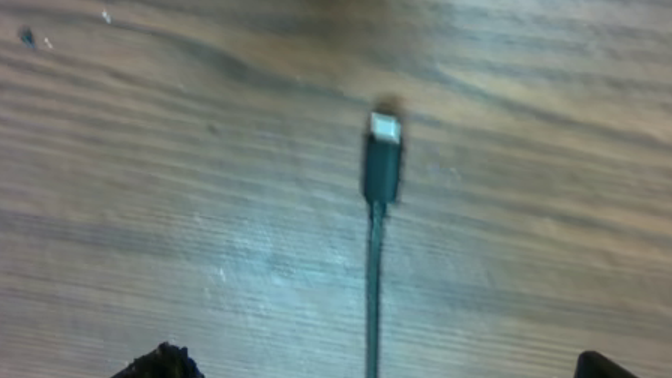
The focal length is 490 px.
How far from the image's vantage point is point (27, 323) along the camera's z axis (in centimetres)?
19.1

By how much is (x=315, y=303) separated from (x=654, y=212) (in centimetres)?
11.9

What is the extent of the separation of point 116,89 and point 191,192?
3.7 cm

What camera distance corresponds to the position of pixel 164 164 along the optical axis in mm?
158

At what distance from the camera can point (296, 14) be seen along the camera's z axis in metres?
0.135

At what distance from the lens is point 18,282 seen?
0.602 ft

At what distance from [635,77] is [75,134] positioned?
167mm

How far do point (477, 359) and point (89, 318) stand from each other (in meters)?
0.146

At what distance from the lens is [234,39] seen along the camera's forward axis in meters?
0.139

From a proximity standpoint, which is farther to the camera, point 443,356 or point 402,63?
point 443,356

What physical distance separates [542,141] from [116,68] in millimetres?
127

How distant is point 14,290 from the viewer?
0.607ft

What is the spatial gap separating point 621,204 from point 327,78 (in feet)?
0.334

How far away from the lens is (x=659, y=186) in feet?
0.473

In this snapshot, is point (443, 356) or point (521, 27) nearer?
point (521, 27)

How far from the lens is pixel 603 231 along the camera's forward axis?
0.153 meters

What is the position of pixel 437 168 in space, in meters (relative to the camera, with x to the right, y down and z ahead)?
(0.032, -0.006, 0.149)

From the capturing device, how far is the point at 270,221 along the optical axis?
16.3 cm

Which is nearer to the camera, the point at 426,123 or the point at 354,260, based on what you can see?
the point at 426,123

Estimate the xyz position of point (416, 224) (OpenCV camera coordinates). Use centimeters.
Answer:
(2.7, 1.2, 15.8)

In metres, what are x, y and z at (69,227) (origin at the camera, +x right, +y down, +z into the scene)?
(-0.088, 0.013, 0.171)
